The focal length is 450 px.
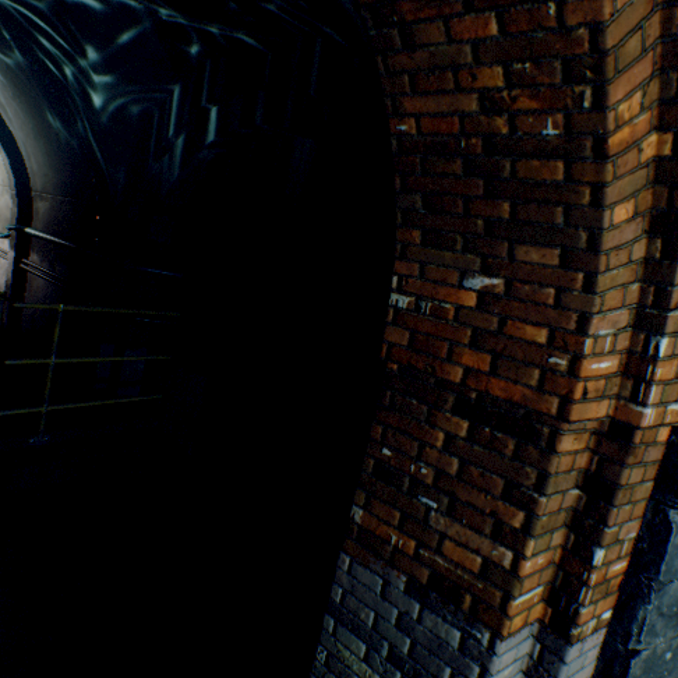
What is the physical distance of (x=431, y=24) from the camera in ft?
4.81

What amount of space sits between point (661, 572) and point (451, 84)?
247cm

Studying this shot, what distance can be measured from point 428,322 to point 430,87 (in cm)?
101

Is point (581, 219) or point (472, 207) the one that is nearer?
point (581, 219)

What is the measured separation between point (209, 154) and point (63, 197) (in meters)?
2.81

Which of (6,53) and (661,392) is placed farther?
(6,53)

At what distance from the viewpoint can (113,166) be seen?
15.8 ft

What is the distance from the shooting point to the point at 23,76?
465 centimetres

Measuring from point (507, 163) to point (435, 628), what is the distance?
6.87 feet

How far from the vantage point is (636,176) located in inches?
65.4

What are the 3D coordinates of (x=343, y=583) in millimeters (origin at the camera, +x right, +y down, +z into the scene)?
(11, 1306, 2515)

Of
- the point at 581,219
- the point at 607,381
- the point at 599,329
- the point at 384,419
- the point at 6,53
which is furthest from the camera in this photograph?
the point at 6,53

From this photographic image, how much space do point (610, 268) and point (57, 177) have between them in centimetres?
667

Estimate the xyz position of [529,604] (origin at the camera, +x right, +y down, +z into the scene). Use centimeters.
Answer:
(84, 118, 218)

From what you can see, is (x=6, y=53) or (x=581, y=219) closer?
(x=581, y=219)

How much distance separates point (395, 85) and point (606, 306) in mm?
1181

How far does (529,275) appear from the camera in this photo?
1.87 meters

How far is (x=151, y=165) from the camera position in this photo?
4.68m

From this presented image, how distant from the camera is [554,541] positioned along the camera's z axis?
7.15ft

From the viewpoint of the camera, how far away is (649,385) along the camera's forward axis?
6.37 feet

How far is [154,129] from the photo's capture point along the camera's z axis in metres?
4.59

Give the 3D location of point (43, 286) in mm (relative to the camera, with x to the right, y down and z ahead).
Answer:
(-4526, -815, 6403)

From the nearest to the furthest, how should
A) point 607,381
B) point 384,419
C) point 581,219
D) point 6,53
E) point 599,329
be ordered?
point 581,219
point 599,329
point 607,381
point 384,419
point 6,53
